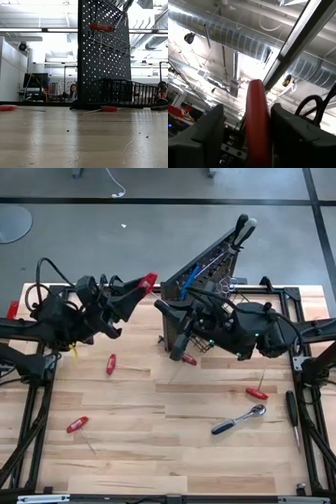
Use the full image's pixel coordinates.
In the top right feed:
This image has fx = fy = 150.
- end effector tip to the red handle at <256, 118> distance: 0.7 inches.
